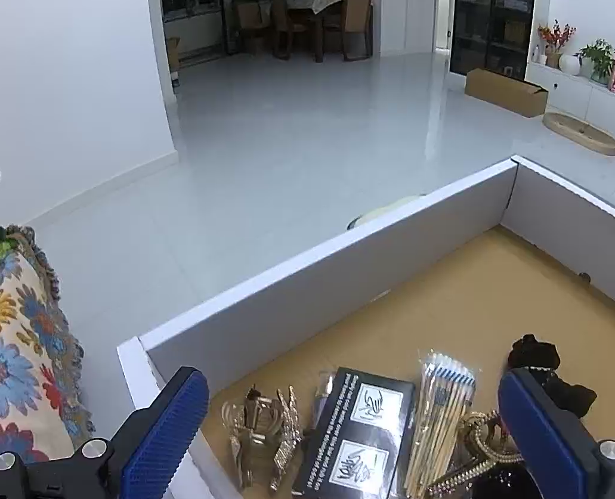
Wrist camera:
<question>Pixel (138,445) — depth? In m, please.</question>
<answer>0.07 meters</answer>
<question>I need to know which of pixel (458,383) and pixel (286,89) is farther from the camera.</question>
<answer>Pixel (286,89)</answer>
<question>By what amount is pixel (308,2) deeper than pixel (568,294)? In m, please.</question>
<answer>2.95 meters</answer>
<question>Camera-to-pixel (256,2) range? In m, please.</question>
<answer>3.88 meters</answer>
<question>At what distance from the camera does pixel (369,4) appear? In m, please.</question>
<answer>3.24 meters</answer>
